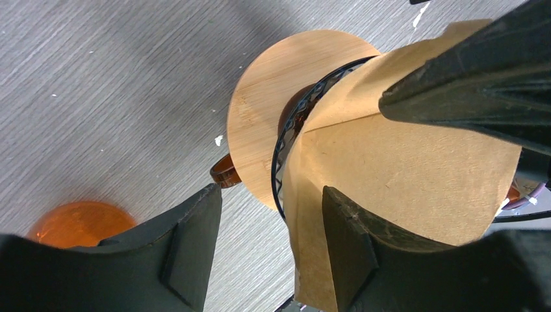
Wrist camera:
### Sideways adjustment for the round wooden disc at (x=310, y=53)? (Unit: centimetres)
Right 2.3 centimeters.

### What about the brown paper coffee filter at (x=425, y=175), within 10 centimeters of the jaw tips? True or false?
True.

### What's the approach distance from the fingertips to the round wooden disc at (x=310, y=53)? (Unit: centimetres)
About 6.9 centimeters.

